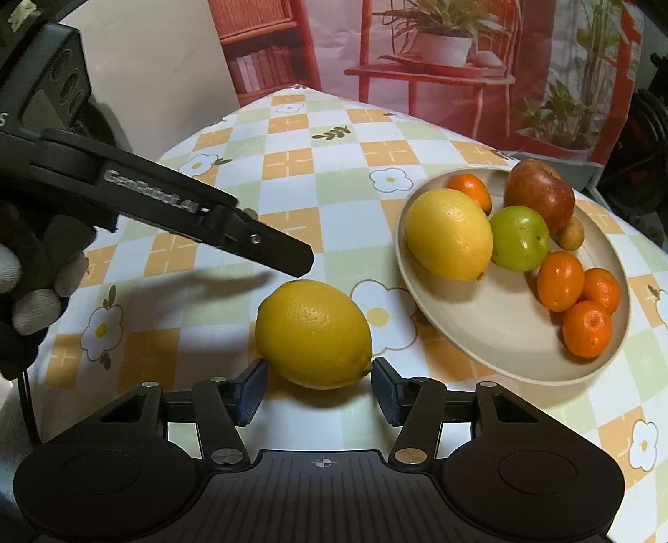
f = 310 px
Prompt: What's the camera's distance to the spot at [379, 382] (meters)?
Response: 0.123 m

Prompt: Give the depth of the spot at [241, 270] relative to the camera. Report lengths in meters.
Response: 0.237 m

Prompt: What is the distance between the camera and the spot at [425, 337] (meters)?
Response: 0.186 m

